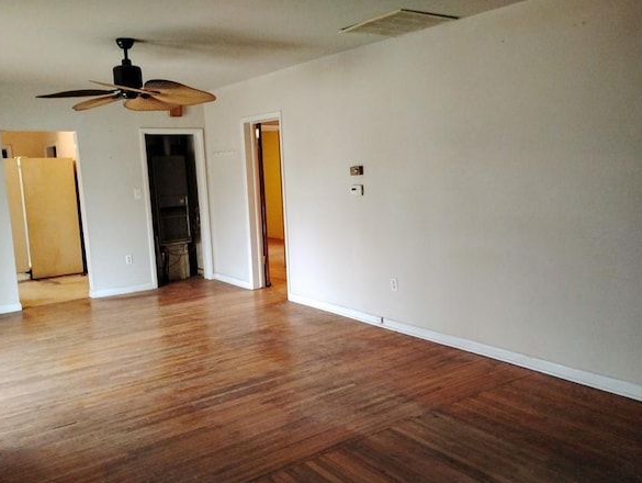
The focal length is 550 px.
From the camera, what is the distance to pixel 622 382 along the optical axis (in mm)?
3176

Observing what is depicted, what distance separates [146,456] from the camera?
2.75m

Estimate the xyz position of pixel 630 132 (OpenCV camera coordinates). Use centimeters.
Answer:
(169, -60, 299)

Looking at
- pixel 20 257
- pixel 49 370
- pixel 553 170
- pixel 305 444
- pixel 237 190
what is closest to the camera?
pixel 305 444

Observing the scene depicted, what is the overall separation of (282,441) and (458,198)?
2.12 m

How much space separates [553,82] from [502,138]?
0.47m

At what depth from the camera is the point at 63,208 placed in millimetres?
7807

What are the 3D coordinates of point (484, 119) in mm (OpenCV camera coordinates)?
(1110, -830, 3718)

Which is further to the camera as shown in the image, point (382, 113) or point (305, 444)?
point (382, 113)

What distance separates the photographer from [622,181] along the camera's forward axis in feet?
10.0

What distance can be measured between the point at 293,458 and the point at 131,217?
466 centimetres

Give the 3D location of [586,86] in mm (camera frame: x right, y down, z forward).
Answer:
(1527, -892, 3153)

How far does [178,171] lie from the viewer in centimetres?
707

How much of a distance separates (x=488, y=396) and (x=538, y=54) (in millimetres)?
2104

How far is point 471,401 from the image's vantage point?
3215mm

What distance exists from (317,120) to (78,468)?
3524 millimetres

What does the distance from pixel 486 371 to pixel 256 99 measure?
3.77m

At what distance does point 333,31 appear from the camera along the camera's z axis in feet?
12.9

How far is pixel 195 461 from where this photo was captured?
8.77ft

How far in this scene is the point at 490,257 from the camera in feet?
12.5

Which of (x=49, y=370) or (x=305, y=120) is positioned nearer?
(x=49, y=370)

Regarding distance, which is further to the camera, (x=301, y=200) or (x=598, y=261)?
(x=301, y=200)

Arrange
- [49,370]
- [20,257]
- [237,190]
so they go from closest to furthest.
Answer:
[49,370] < [237,190] < [20,257]
